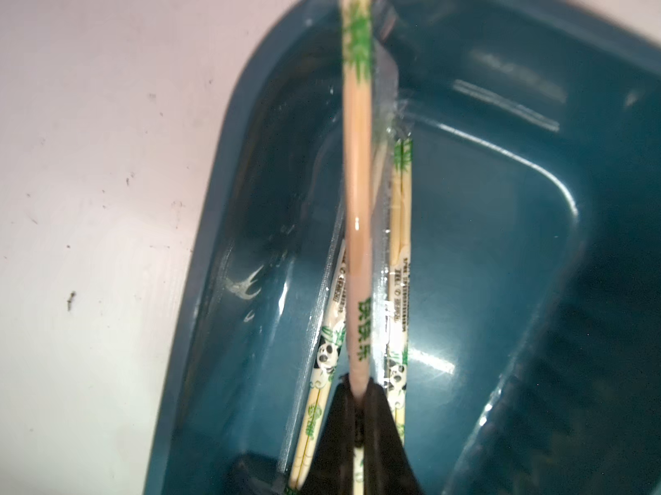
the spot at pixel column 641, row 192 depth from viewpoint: 9.5 centimetres
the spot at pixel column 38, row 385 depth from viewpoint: 16.8 centimetres
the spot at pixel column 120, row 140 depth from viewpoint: 13.3 centimetres
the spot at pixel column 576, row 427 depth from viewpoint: 11.3 centimetres
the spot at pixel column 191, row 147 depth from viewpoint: 13.2 centimetres
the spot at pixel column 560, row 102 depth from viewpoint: 8.0 centimetres
